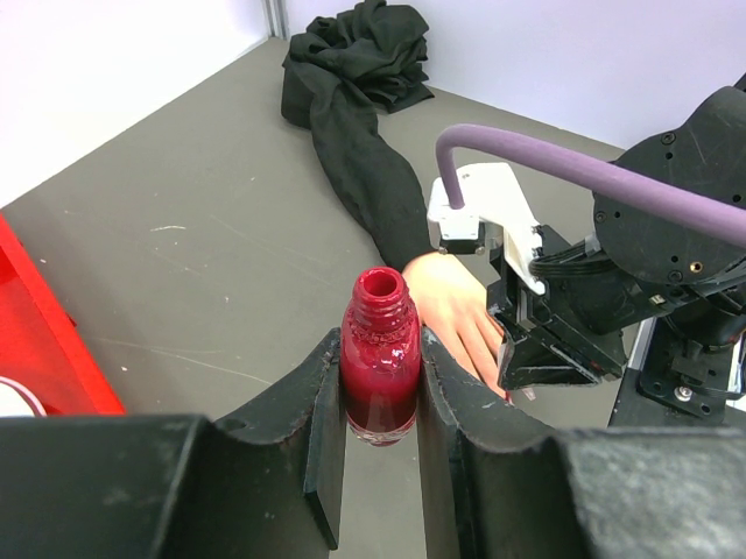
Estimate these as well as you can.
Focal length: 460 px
Ignore everything else; how wide is the bottle at pixel x=381, y=354?
=> 1.9cm
how far away is the bottle at pixel x=381, y=354 from the camera in this shot
=> 10.2cm
